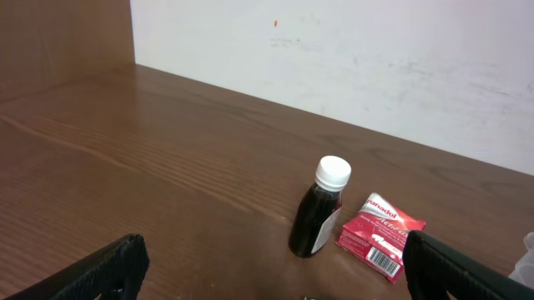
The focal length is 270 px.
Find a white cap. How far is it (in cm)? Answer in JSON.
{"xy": [332, 174], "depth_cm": 23.9}
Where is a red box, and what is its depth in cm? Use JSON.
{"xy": [373, 236], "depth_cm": 28.6}
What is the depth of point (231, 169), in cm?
40.0
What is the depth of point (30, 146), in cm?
37.0
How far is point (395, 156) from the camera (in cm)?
51.5
